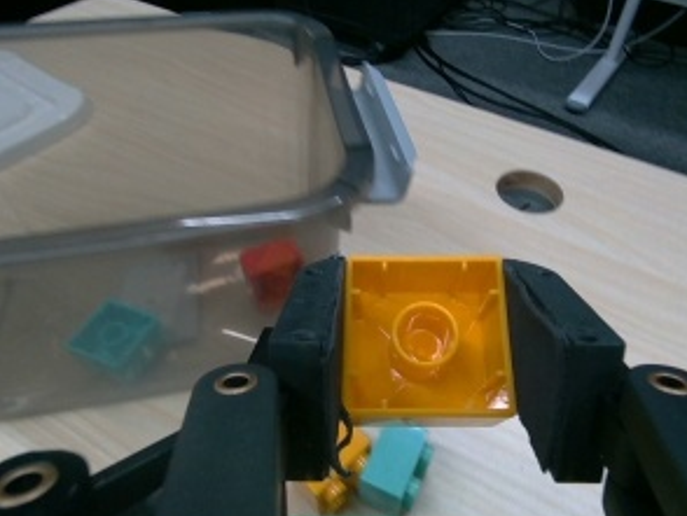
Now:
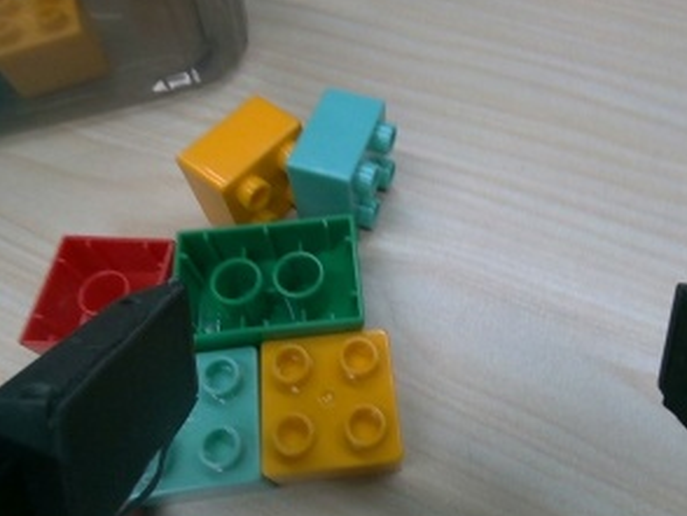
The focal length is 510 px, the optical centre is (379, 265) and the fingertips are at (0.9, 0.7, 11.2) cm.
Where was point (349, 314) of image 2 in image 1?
out of view
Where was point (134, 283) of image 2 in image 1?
out of view
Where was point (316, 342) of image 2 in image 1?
out of view
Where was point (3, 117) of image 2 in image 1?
[155, 378]
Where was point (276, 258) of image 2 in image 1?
out of view
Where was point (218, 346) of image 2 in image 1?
out of view
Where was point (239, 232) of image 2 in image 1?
out of view
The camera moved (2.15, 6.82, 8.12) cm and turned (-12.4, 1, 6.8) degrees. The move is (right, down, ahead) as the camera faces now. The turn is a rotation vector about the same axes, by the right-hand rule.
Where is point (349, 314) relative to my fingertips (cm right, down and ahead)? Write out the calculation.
Same point in image 1: out of view, so can't triangulate
Estimated depth ≈ 13.0 cm
Right of the camera = (x − centre x) × depth ÷ focal length = (349 − 379) × 13.0 ÷ 510 = -0.8 cm
Down from the camera = (y − centre y) × depth ÷ focal length = (314 − 265) × 13.0 ÷ 510 = 1.2 cm
Offset = (right, down, depth) − fingertips = (-0.8, 1.2, 13.0) − (0.9, 0.7, 11.2) = (-1.7, 0.5, 1.8) cm
If I closed now, would that point be between the fingertips? no
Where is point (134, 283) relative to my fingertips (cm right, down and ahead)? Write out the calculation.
Same point in image 1: out of view, so can't triangulate
Estimated depth ≈ 13.9 cm
Right of the camera = (x − centre x) × depth ÷ focal length = (134 − 379) × 13.9 ÷ 510 = -6.7 cm
Down from the camera = (y − centre y) × depth ÷ focal length = (283 − 265) × 13.9 ÷ 510 = 0.5 cm
Offset = (right, down, depth) − fingertips = (-6.7, 0.5, 13.9) − (0.9, 0.7, 11.2) = (-7.6, -0.2, 2.7) cm
If I closed now, would that point be between the fingertips? no
